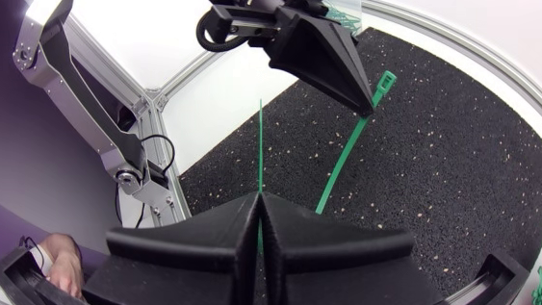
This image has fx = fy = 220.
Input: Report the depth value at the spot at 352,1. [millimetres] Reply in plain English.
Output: Its depth is about 394 mm.
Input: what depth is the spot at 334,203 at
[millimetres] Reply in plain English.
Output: About 297 mm.
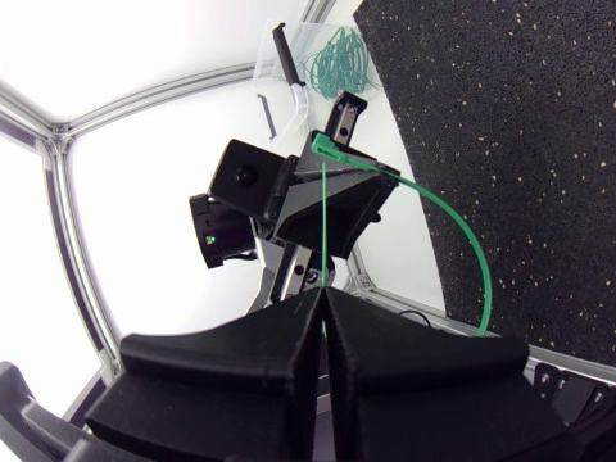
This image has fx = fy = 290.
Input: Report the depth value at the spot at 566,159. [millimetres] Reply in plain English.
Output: Its depth is about 196 mm.
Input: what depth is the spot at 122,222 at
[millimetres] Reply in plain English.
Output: About 680 mm.
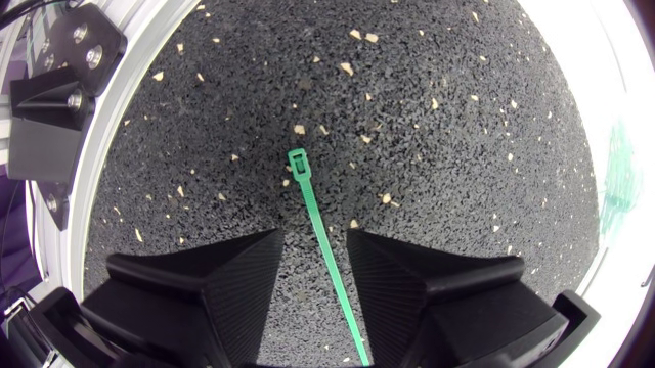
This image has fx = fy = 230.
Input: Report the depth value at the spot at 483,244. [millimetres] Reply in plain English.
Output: Its depth is about 125 mm.
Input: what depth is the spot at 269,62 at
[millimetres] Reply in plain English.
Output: About 107 mm.
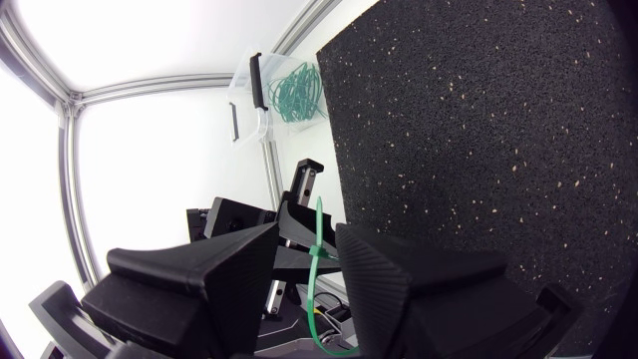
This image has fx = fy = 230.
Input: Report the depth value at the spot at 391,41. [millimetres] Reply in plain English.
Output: Its depth is about 303 mm.
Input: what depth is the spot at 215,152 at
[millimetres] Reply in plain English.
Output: About 723 mm.
